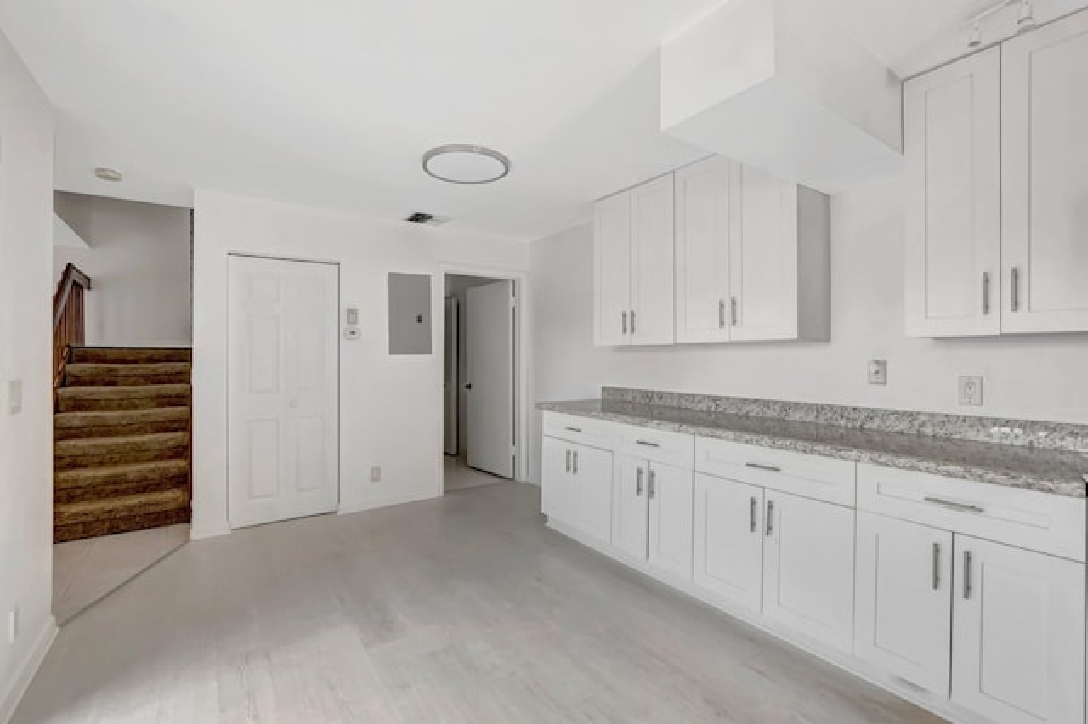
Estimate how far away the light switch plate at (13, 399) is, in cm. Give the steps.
Edge pixels: (14, 379), (14, 414)
Physical size ~ 13.0 cm
Size in pixels = 414 - 379 = 35 px
Focal length ~ 520 px
Depth = focal length * physical size / size in pixels = 520 * 13.0 / 35 = 193.1 cm
